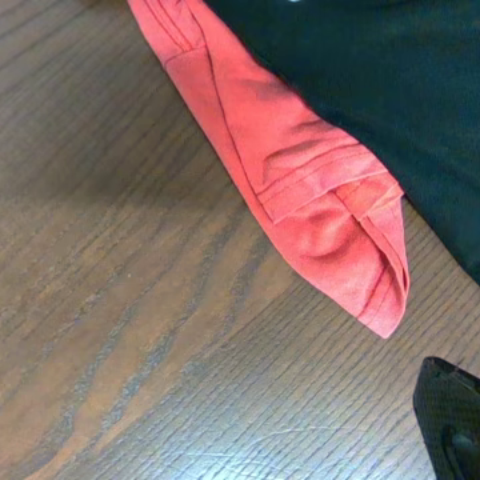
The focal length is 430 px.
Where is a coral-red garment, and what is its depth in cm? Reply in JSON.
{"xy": [319, 191], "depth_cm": 21.3}
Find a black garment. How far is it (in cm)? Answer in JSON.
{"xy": [474, 86], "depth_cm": 22.7}
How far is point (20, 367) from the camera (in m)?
0.23
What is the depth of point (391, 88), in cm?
22.5
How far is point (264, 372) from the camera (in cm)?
22.4
